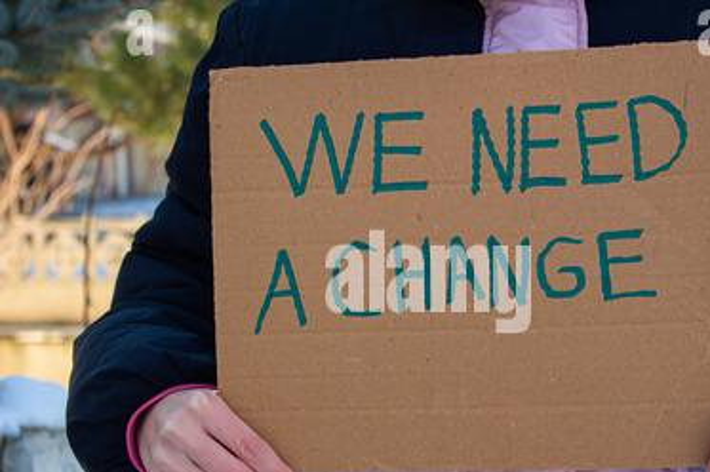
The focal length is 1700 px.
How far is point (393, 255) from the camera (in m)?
1.181
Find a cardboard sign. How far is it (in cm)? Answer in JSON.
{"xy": [503, 254], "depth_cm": 117.8}
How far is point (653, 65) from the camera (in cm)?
116.7
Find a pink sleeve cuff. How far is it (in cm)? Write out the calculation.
Position in the image: (139, 419)
Endpoints: (128, 457), (177, 385)
Apparent span = √((177 − 128)² + (457 − 385)²) = 87 px
Actual span ≈ 6.3 cm
Distance from the camera = focal length × actual span ÷ apparent span = 1700 × 6.3 ÷ 87 = 123.1 cm
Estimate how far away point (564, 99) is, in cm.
117.4
